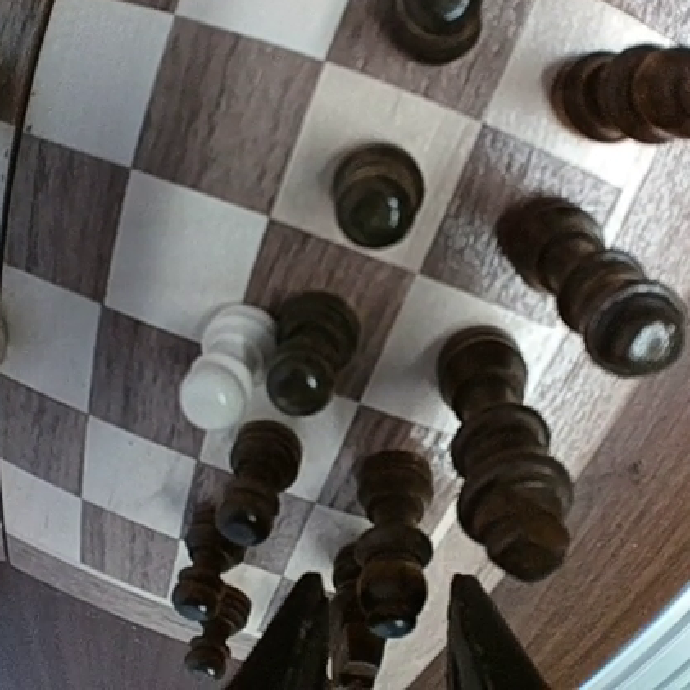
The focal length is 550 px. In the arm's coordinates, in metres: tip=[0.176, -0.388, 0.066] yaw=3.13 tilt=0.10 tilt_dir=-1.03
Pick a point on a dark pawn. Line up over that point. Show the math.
Dark pawn: at (267, 451)
Going straight down, the gripper lands at: (390, 599)
Gap right in the picture ≈ -0.027 m
Gap up in the picture ≈ 0.017 m
Picture right, in the arm's axes = (cos(yaw), sin(yaw)) = (cos(3.13), sin(3.13)) = (-1.000, 0.012)
Picture up, in the arm's axes = (-sin(yaw), cos(yaw)) = (-0.012, -1.000)
Move = gap right * picture right + gap up * picture up = -0.027 * (-1.000, 0.012) + 0.017 * (-0.012, -1.000) = (0.027, -0.017) m
Goal = tip + move = (0.176, -0.388) + (0.027, -0.017) = (0.203, -0.405) m
Length of the move = sqrt(0.027^2 + (-0.017)^2) = 0.032 m
Lined up before the move (within 0.02 m)? 0.032 >= 0.02, so no
